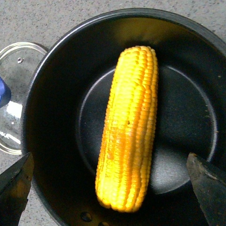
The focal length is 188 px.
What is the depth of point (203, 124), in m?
0.179
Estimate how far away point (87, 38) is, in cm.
16.2
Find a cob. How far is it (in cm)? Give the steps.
Location: (128, 127)
Opposite edges: (117, 210), (139, 46)
Size in pixels = sqrt((139 - 117)**2 + (210 - 46)**2) = 165 px
Real size ~ 15.3 cm
Distance from the camera = focal length * real size / size in pixels = 188 * 15.3 / 165 = 17.4 cm
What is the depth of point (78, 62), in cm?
18.8
